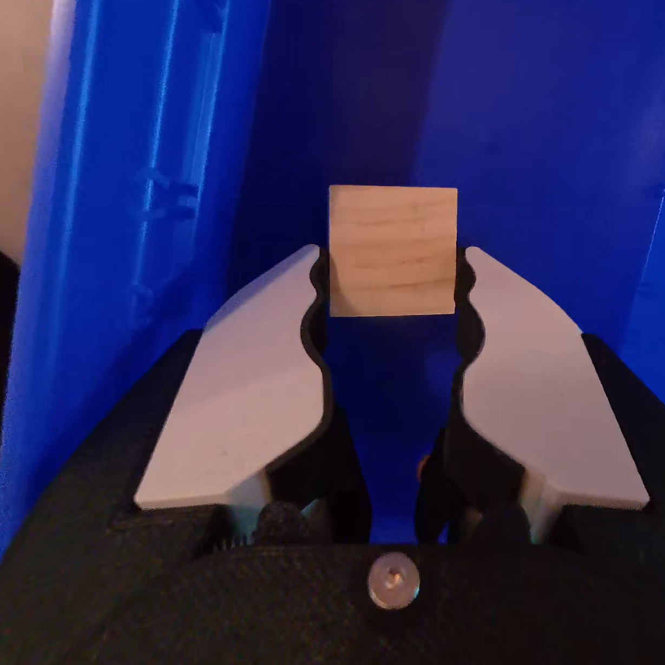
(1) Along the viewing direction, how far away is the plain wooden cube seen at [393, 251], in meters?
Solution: Roughly 0.126 meters
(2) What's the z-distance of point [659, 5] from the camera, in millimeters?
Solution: Roughly 154 millimeters
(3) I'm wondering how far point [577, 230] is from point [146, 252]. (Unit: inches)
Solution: Roughly 6.7 inches
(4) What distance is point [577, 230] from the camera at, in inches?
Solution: Roughly 6.9 inches
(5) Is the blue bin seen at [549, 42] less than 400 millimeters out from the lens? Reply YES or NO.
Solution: YES
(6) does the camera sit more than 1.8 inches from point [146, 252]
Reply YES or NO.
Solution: YES
